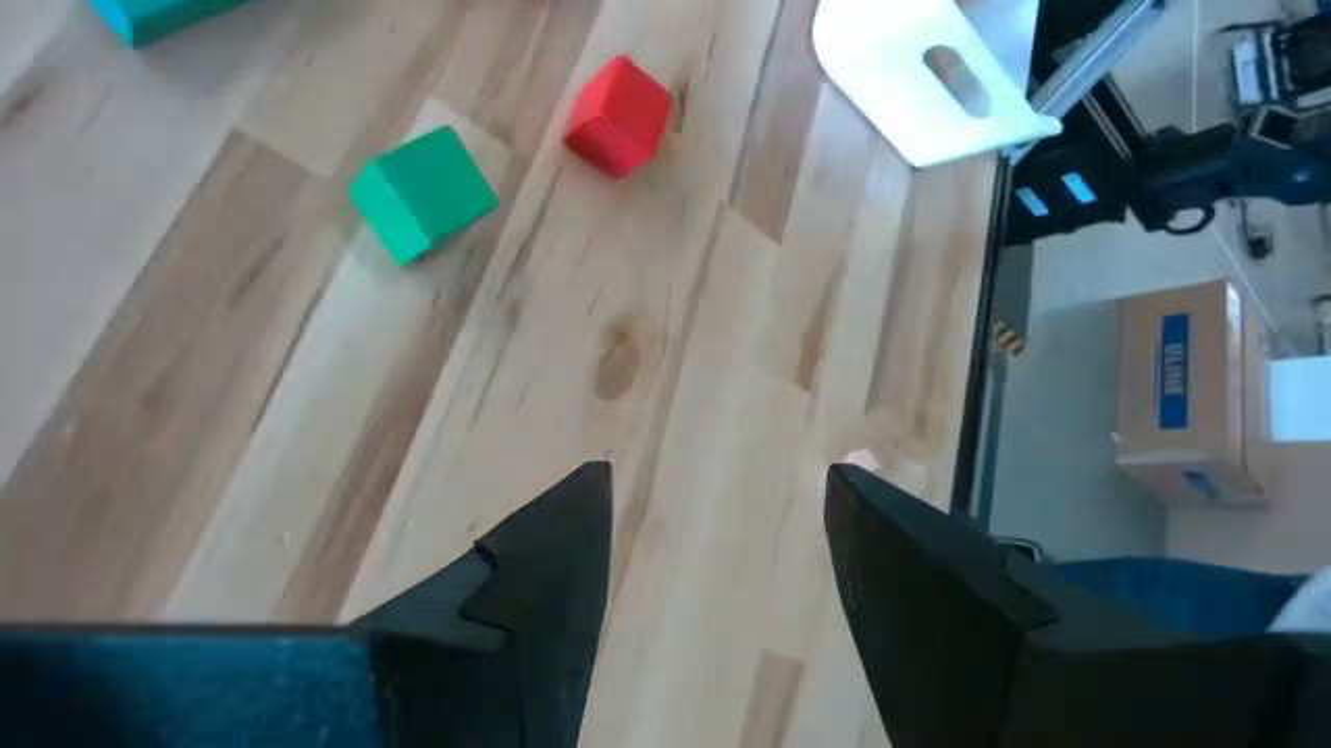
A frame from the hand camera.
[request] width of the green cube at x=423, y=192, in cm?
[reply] 4.1 cm.
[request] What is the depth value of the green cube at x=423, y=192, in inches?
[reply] 8.3 in.
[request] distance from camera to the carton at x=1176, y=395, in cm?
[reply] 275.7 cm.
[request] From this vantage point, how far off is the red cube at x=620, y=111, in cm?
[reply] 26.0 cm.
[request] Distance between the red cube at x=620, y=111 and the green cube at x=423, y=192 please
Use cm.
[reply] 8.9 cm.
